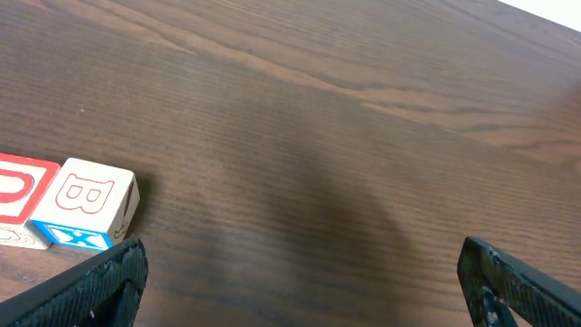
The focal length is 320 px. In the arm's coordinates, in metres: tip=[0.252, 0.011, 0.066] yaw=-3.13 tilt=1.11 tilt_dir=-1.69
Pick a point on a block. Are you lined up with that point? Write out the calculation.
Block: pixel (85, 210)
Where the gripper would land if it went straight down: (255, 316)
Offset right in the picture ≈ -0.081 m
Offset up in the picture ≈ 0.030 m
Picture right, in the arm's axes = (cos(yaw), sin(yaw)) = (cos(-3.13), sin(-3.13)) = (-1.000, -0.012)
Picture up, in the arm's axes = (-sin(yaw), cos(yaw)) = (0.012, -1.000)
Move = offset right · picture right + offset up · picture up = -0.081 · (-1.000, -0.012) + 0.030 · (0.012, -1.000) = (0.081, -0.029) m
Target = tip + move = (0.252, 0.011) + (0.081, -0.029) = (0.333, -0.018) m
Distance to move = √(0.081² + (-0.029)²) = 0.086 m
Lined up (within 0.02 m)? 0.086 ≥ 0.02, so no
